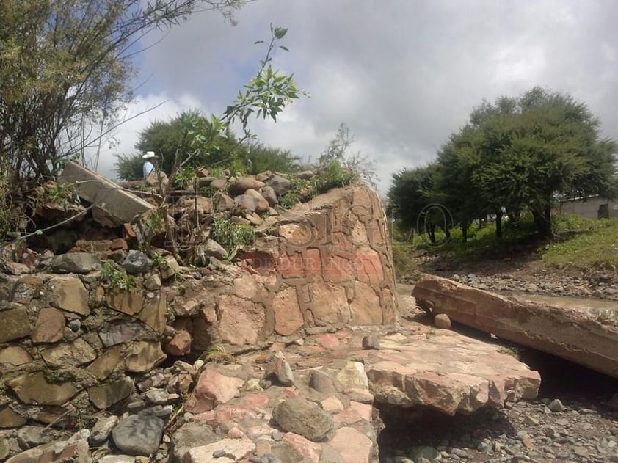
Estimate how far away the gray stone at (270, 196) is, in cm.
511.3
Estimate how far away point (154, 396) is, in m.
3.406
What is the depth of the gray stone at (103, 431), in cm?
317.6
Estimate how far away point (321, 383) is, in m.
3.393
